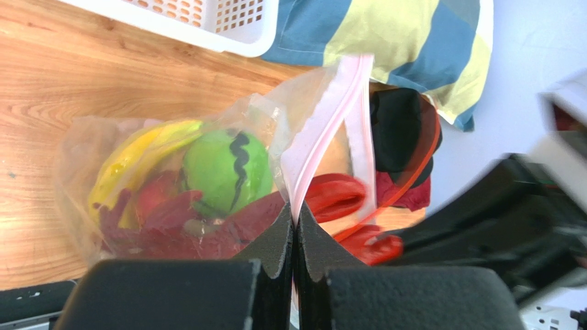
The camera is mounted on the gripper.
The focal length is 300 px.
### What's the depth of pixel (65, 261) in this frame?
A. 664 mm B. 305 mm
B.

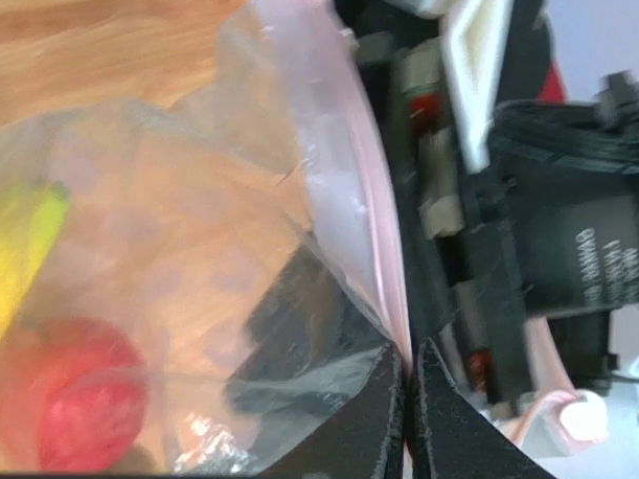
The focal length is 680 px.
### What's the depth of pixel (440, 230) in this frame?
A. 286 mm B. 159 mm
B.

